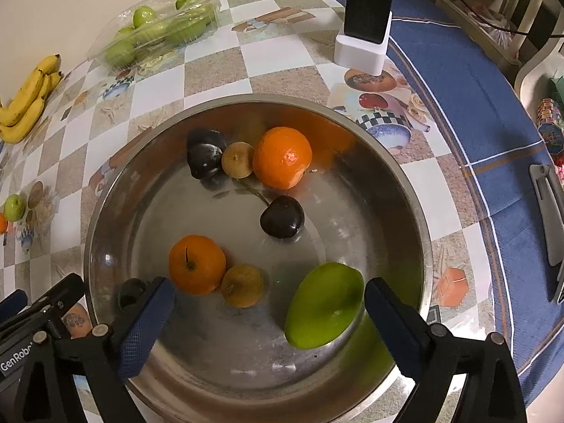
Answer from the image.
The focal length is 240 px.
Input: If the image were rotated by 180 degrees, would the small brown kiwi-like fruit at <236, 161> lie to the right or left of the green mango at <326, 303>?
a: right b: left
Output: a
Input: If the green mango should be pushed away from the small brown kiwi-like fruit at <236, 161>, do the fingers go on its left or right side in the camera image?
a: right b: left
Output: b
